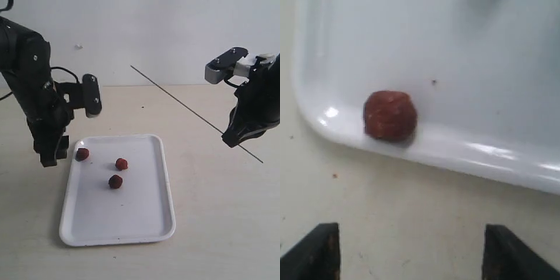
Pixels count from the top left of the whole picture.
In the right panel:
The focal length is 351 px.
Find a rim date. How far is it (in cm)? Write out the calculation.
Pixel: (389, 115)
Endpoints: (363, 111), (417, 121)
Apparent size = √((417 - 363)² + (121 - 111)²) = 55 px
Actual size ≈ 2.7 cm
Distance = focal length · actual size / apparent size = 351 · 2.7 / 55 = 17.2 cm
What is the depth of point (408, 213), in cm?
20.9
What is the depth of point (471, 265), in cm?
20.6
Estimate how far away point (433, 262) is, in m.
0.213
